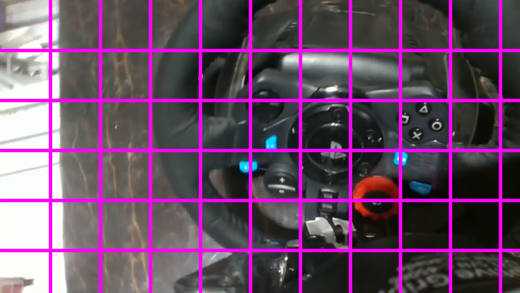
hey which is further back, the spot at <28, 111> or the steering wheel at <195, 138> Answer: the spot at <28, 111>
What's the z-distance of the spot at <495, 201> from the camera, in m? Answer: around 0.252 meters
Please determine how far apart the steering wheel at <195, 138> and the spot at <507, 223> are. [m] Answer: around 0.230 meters
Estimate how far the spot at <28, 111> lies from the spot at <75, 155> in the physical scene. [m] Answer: around 0.101 meters
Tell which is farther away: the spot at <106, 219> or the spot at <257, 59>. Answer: the spot at <106, 219>
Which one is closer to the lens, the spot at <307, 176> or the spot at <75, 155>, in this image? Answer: the spot at <307, 176>
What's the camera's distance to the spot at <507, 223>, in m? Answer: around 0.257 meters
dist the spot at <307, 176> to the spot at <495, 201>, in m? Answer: around 0.130 meters
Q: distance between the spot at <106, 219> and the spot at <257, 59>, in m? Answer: around 0.274 meters
